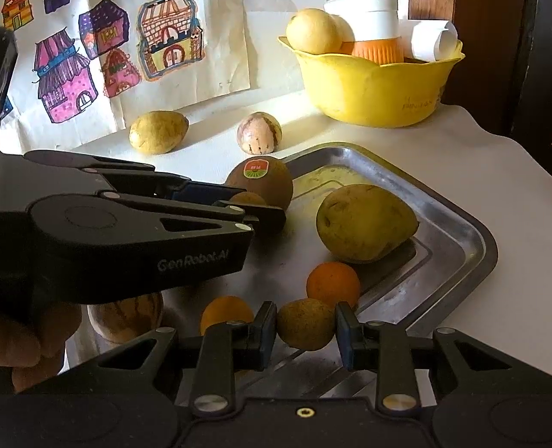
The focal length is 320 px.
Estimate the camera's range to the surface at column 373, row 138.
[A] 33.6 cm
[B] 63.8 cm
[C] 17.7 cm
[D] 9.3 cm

A

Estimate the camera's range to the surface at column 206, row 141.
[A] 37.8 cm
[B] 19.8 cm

A

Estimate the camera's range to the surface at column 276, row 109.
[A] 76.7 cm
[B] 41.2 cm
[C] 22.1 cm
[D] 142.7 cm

B

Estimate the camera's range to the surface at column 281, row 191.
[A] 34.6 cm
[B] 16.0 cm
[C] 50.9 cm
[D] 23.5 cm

D

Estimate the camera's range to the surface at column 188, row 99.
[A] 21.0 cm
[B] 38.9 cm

B

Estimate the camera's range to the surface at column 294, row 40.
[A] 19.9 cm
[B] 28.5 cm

B

